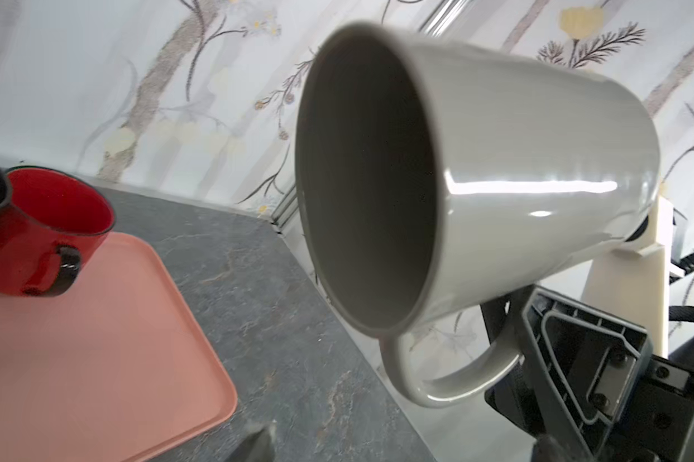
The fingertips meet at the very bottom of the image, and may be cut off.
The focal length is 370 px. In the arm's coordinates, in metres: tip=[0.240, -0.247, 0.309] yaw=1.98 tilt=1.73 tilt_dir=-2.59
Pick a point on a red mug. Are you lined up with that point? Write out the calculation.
Red mug: at (44, 234)
Going straight down, the gripper lands: below the picture
Offset right in the picture: about -0.215 m
Offset up in the picture: about 0.234 m
Picture right, in the arm's axes = (cos(yaw), sin(yaw)) = (cos(1.98), sin(1.98)) = (-0.398, 0.917)
Picture up, in the arm's axes = (-sin(yaw), cos(yaw)) = (-0.917, -0.398)
Move = offset right * picture right + offset up * picture up = -0.215 * (-0.398, 0.917) + 0.234 * (-0.917, -0.398) = (-0.129, -0.290) m
New position = tip + move = (0.240, -0.247) + (-0.129, -0.290) = (0.111, -0.537) m
Distance to move = sqrt((-0.129)^2 + (-0.290)^2) = 0.317 m
Lined up (within 0.02 m)? 0.317 >= 0.02, so no
